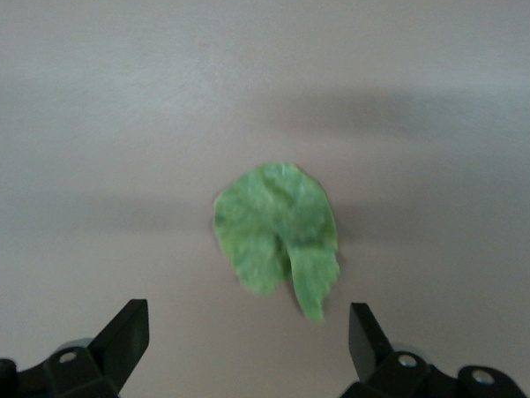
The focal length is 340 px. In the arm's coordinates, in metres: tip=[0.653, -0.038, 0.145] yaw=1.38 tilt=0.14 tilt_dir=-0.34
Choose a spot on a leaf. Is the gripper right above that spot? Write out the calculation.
Leaf: pixel (274, 228)
Going straight down, the gripper lands at: (262, 227)
Gap right in the picture ≈ 0.011 m
Gap up in the picture ≈ 0.000 m
Picture right, in the arm's axes = (cos(yaw), sin(yaw)) = (cos(1.38), sin(1.38)) = (0.190, 0.982)
Picture up, in the arm's axes = (-sin(yaw), cos(yaw)) = (-0.982, 0.190)
Move = gap right × picture right + gap up × picture up = 0.011 × (0.190, 0.982) + 0.000 × (-0.982, 0.190) = (0.002, 0.011) m
Target = tip + move = (0.653, -0.038) + (0.002, 0.011) = (0.655, -0.027) m
Distance to move = √(0.002² + 0.011²) = 0.011 m
Lined up (within 0.02 m)? 0.011 < 0.02, so yes
